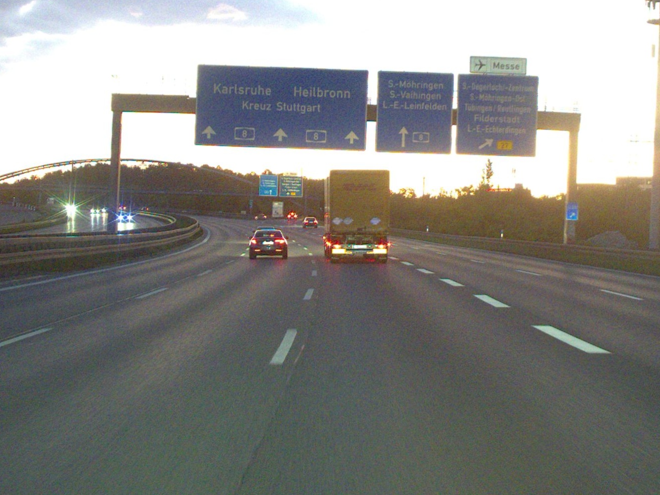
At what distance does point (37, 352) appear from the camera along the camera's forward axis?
2114 cm

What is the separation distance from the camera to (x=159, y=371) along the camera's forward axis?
1830cm

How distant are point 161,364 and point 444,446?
25.1 ft

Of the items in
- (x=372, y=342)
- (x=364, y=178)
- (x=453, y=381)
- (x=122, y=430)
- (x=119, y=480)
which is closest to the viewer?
(x=119, y=480)

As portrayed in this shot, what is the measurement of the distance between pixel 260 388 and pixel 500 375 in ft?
9.42

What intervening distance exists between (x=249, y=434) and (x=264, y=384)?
4.04 m

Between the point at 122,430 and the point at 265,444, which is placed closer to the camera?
the point at 265,444

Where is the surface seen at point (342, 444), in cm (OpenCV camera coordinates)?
(9, 140, 1222)

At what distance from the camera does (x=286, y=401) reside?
1509 cm

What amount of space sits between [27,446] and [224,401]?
131 inches

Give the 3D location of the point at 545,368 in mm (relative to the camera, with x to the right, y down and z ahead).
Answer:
(2360, 1319, 18718)

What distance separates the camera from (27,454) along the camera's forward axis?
11642 millimetres

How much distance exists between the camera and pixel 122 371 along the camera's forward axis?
18.3 meters

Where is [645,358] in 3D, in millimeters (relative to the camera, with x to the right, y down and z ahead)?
(3778, 1322, 20462)

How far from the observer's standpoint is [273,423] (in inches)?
531

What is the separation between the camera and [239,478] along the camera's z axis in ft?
34.3

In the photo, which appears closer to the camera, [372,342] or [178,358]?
[178,358]

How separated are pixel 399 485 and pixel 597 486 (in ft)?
3.84

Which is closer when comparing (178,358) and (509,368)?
(509,368)

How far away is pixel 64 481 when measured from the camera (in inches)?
407

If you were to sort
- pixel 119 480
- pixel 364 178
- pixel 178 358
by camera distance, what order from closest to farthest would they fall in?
1. pixel 119 480
2. pixel 178 358
3. pixel 364 178

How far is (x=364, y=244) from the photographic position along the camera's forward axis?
71.7 m

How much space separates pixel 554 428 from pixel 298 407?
2.43 meters
